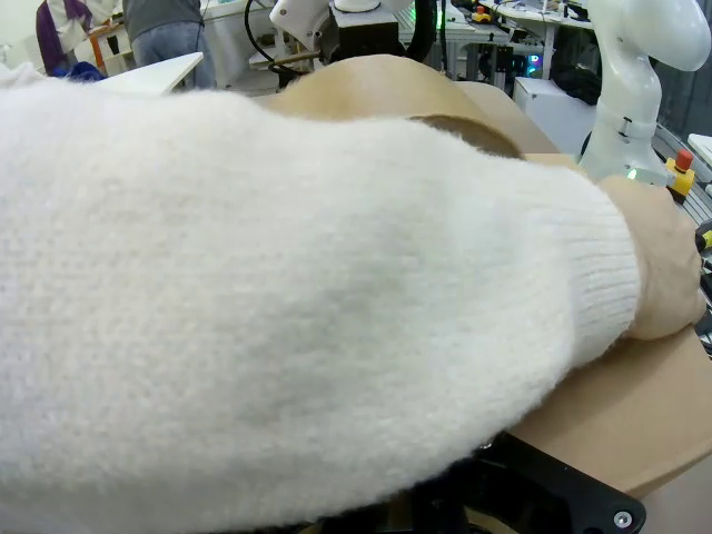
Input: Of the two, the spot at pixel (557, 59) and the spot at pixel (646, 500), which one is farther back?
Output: The spot at pixel (557, 59)
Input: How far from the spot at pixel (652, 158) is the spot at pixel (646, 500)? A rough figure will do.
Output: 0.6 m
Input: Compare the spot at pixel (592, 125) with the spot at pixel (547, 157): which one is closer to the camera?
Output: The spot at pixel (547, 157)
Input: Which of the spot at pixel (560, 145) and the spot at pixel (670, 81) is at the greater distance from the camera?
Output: The spot at pixel (670, 81)
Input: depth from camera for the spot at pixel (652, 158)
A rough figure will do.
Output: 0.6 m
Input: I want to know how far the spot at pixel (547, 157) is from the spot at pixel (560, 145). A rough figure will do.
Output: 2.0 m
